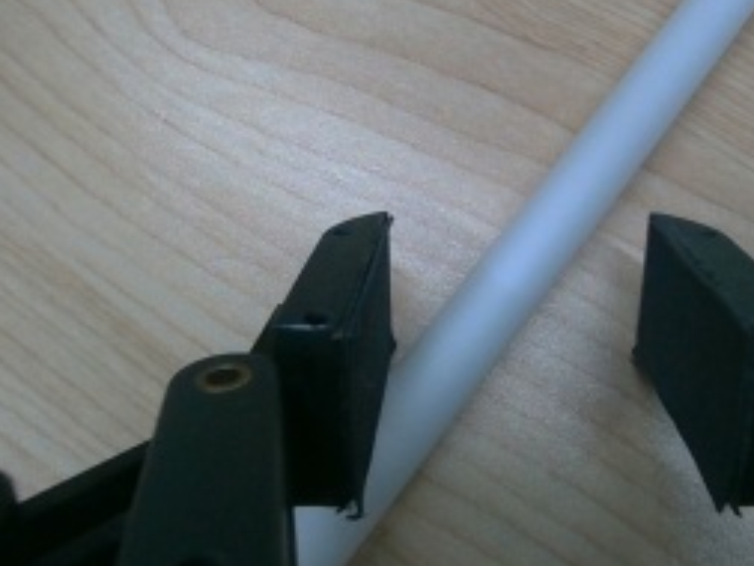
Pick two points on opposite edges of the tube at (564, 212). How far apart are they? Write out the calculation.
True size ≈ 1.1 cm
Opposite edges: (536, 191), (589, 230)
Size in the image = √((589 − 536)² + (230 − 191)²) = 66 px
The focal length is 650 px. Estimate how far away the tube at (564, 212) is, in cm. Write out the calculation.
Distance = focal length × true size ÷ size in the image = 650 × 1.1 ÷ 66 = 10.8 cm
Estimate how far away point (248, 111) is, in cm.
12.4
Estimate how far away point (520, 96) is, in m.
0.12
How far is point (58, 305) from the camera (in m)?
0.11
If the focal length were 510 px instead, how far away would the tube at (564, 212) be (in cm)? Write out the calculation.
Distance = focal length × true size ÷ size in the image = 510 × 1.1 ÷ 66 = 8.5 cm
